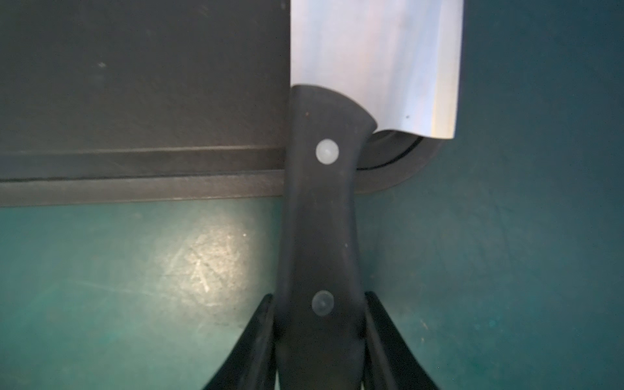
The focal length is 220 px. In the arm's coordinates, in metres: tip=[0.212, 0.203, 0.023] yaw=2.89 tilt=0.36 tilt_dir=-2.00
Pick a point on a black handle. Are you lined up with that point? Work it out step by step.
Black handle: pixel (319, 335)
Spot straight below the gripper: (321, 317)
Gap right in the picture ≈ -0.003 m
Gap up in the picture ≈ 0.007 m, ignoring height (the point only appears below the landing spot because of the viewpoint)
Picture right, in the arm's axes = (cos(yaw), sin(yaw)) = (cos(2.89), sin(2.89)) = (-0.969, 0.249)
Picture up, in the arm's axes = (-sin(yaw), cos(yaw)) = (-0.249, -0.969)
Move = gap right × picture right + gap up × picture up = -0.003 × (-0.969, 0.249) + 0.007 × (-0.249, -0.969) = (0.001, -0.008) m
Target = tip + move = (0.212, 0.203) + (0.001, -0.008) = (0.213, 0.195) m
Length of the move = √(0.001² + (-0.008)²) = 0.008 m
Lined up (within 0.02 m)? 0.008 < 0.02, so yes
